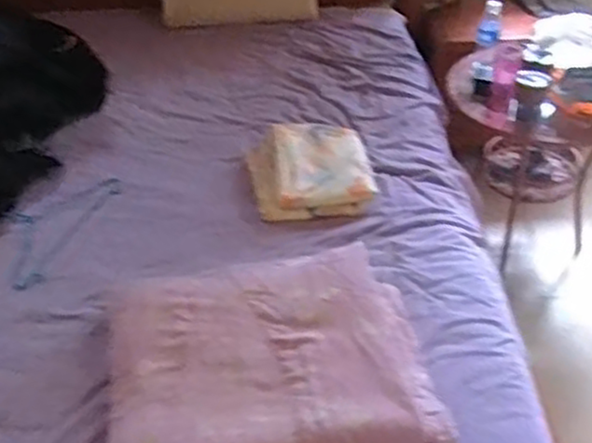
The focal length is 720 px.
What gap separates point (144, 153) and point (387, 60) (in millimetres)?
888

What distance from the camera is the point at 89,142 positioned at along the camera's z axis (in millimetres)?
1888

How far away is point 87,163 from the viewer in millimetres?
1830

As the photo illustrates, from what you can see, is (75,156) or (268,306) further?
(75,156)

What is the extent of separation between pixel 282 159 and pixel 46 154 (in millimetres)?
616

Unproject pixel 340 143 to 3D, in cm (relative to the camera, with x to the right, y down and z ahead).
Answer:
(11.1, -19.3, 180.0)

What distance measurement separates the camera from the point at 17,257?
1534mm

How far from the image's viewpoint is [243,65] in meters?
2.322

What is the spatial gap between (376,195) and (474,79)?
796 millimetres

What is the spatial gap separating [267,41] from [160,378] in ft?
5.037

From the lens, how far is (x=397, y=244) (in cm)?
157.5

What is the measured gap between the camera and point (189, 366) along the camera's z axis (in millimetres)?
1210

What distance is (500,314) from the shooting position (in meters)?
1.447

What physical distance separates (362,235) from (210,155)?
474 millimetres

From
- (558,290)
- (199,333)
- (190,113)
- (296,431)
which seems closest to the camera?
(296,431)

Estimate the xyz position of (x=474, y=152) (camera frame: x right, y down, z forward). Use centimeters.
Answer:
(59.5, -23.2, 242.7)

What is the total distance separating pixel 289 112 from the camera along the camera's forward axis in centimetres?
206.4

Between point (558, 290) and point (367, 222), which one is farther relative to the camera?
point (558, 290)

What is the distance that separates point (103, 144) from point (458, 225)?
929mm

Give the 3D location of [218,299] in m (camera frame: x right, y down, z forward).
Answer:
(-0.145, 0.146, 1.356)

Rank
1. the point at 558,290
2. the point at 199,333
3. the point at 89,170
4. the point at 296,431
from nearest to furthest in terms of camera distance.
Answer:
the point at 296,431 < the point at 199,333 < the point at 89,170 < the point at 558,290

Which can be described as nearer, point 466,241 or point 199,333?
point 199,333

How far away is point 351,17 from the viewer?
101.24 inches
